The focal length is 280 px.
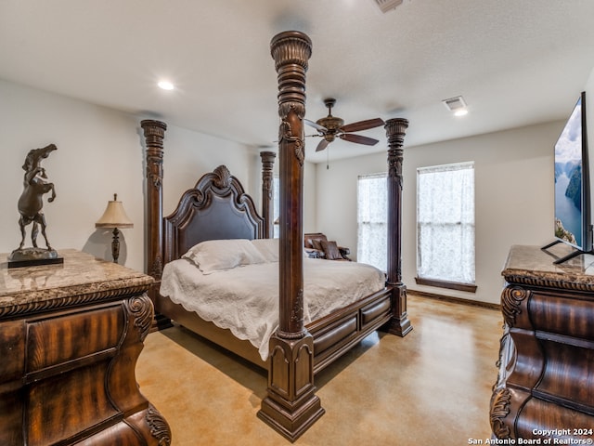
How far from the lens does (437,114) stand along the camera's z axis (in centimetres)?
345

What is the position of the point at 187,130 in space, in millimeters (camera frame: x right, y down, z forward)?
(-1576, -1323, 3977)

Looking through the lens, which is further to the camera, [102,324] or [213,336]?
[213,336]

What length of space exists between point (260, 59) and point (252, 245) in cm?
233

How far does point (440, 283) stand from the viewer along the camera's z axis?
15.3 ft

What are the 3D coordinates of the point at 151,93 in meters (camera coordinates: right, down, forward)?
(-1.48, -1.32, 2.82)

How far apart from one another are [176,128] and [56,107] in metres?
1.29

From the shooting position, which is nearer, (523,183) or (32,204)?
(32,204)

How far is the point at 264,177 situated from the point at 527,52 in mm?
3557

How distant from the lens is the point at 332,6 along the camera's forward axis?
1637 millimetres

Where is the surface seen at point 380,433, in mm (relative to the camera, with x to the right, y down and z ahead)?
(528, 1337, 1765)

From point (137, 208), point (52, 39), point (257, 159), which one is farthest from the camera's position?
point (257, 159)

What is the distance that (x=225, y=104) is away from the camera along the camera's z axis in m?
3.11

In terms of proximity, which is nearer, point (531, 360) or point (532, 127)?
point (531, 360)

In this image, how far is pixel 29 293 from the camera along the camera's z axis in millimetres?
871

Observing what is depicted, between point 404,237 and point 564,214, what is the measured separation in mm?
3217

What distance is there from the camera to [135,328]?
1.08 metres

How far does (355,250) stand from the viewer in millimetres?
5852

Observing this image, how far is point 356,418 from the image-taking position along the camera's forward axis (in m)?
1.90

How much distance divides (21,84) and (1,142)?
1.95ft

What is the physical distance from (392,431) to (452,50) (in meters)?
2.71

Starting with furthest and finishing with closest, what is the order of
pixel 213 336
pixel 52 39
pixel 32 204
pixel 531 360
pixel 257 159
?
pixel 257 159, pixel 213 336, pixel 52 39, pixel 32 204, pixel 531 360

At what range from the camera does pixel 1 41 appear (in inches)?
78.4
